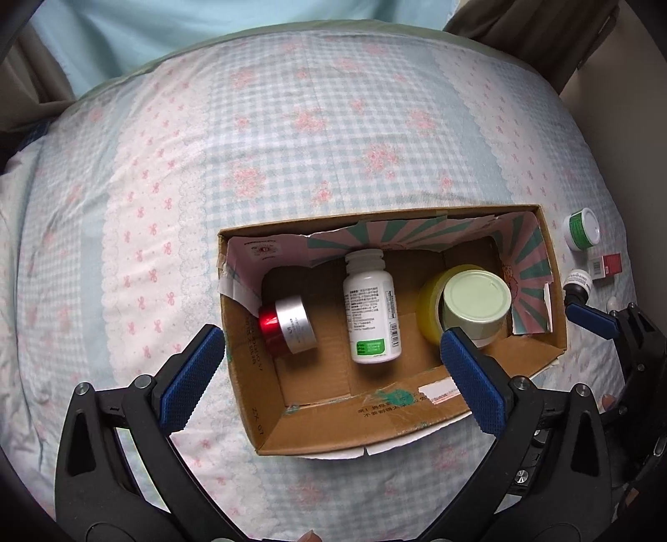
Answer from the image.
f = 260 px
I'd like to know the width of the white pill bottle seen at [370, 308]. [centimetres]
4.6 centimetres
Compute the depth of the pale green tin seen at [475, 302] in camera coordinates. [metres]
0.206 metres
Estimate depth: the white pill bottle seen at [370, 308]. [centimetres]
22.1 centimetres
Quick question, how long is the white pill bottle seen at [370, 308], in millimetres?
105 millimetres
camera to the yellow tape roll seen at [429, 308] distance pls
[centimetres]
23.5 centimetres
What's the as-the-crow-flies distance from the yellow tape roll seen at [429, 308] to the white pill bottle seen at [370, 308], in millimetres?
63 millimetres
